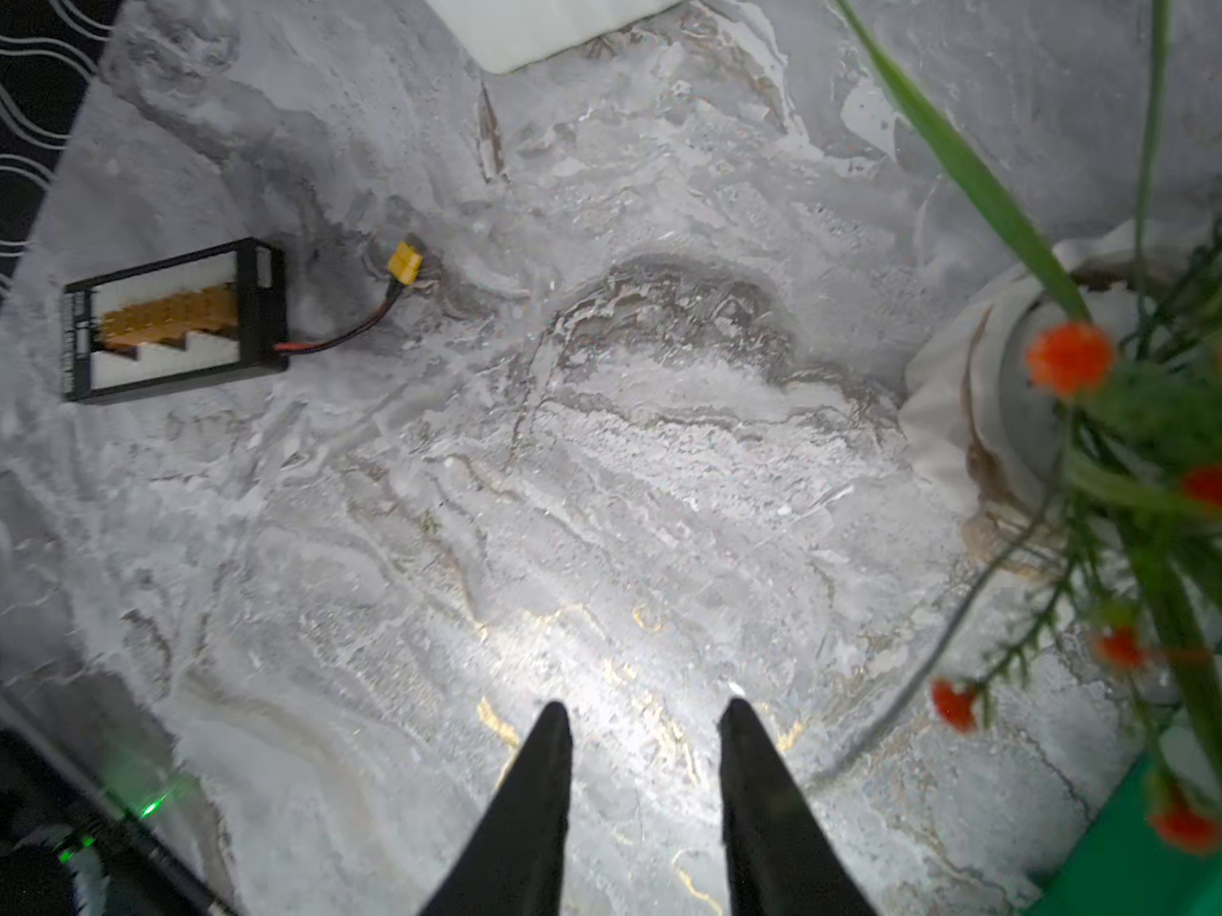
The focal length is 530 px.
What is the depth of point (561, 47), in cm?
27.0
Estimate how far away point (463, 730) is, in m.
0.258
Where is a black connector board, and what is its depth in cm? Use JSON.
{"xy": [178, 324], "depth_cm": 28.2}
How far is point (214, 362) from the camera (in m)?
0.285
